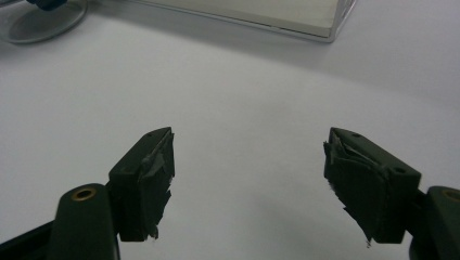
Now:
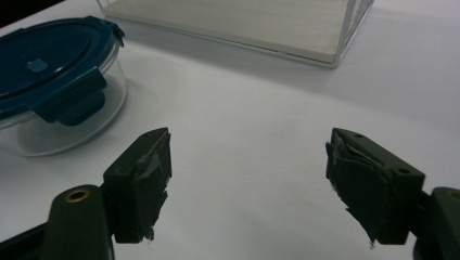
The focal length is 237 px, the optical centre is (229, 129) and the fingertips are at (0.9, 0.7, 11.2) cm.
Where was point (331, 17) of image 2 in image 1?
out of view
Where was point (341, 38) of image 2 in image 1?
[338, 10]
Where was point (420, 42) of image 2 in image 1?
[422, 13]
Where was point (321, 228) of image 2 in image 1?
[317, 212]
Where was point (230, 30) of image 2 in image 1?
[219, 4]
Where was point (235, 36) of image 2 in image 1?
[225, 10]
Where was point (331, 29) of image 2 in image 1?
[327, 1]
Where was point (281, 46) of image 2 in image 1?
[274, 19]
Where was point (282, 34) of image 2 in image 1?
[275, 6]
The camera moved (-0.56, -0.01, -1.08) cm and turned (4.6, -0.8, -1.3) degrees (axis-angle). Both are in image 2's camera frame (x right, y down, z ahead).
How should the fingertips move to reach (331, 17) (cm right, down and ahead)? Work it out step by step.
Match in image 1: out of view, so can't triangulate
Depth ≈ 28.5 cm
Right of the camera ≈ 12.4 cm
Down from the camera ≈ -13.6 cm
Offset = (right, down, depth) - fingertips = (12.4, -13.6, 28.5) - (0.9, 0.7, 11.2) = (11.5, -14.3, 17.3) cm
Would the fingertips close on that exact spot? no
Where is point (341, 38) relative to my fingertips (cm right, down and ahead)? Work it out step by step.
Match in image 1: (338, 10)
Lens distortion: small
Corrected for the turn = (338, 10) rotated by (-4.6, 0.8, 1.3) degrees = (340, 35)
Disparity in y = 35 - 38 = -3 px, too small to triangulate
Depth ≈ 22.6 cm
Right of the camera ≈ 10.8 cm
Down from the camera ≈ -8.8 cm
Offset = (right, down, depth) - fingertips = (10.8, -8.8, 22.6) - (0.9, 0.7, 11.2) = (9.9, -9.5, 11.4) cm
Would the fingertips close on that exact spot? no
